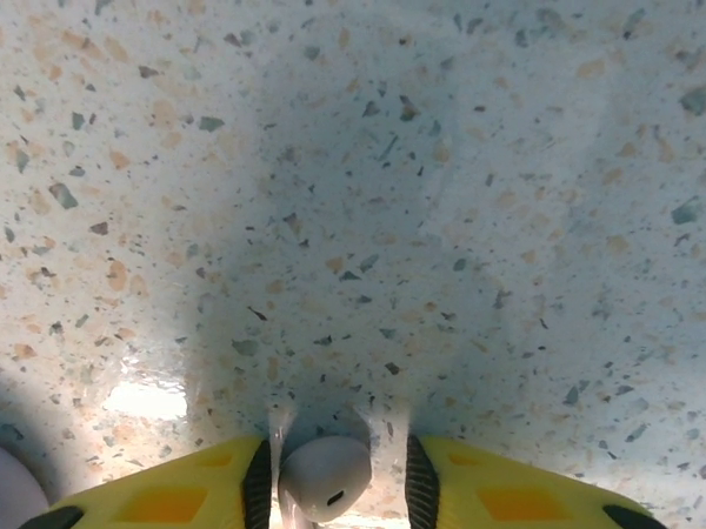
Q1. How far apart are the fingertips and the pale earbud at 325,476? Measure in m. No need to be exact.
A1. That's about 0.01 metres.

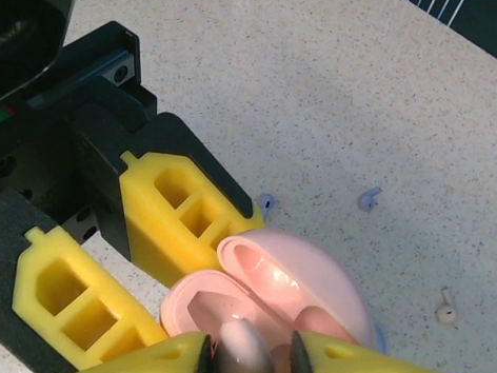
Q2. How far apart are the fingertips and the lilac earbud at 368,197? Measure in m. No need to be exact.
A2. That's about 0.36 metres.

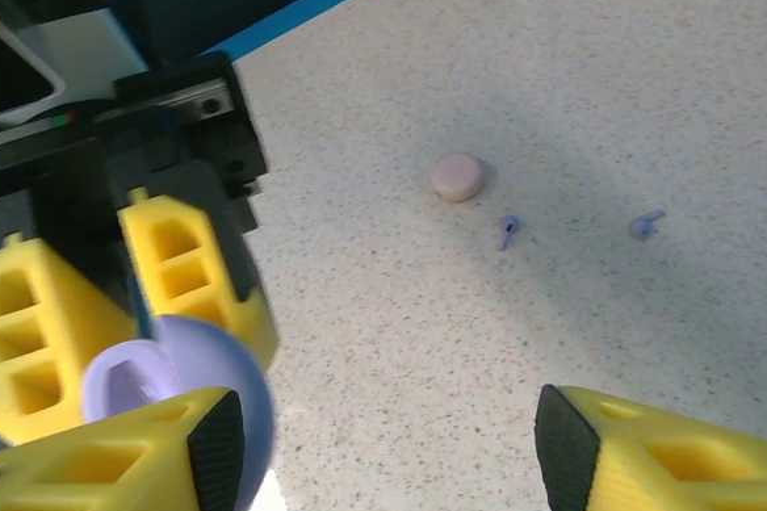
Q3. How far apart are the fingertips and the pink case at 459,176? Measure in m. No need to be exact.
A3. That's about 0.39 metres.

